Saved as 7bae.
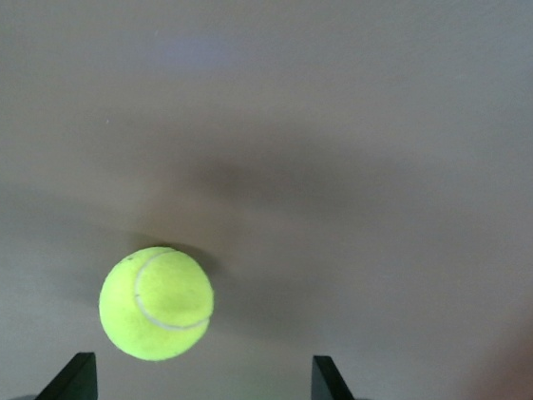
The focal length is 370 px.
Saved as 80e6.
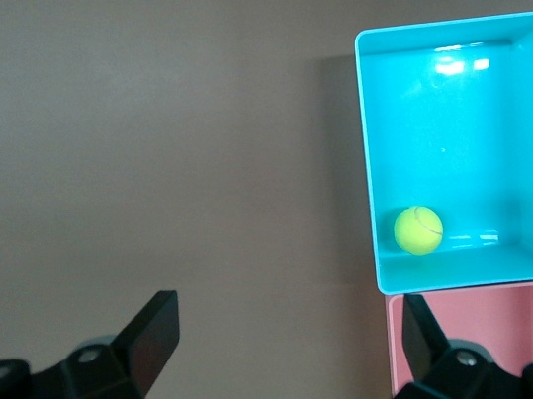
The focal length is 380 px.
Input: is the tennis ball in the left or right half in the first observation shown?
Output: left
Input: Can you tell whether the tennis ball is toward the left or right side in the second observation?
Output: right
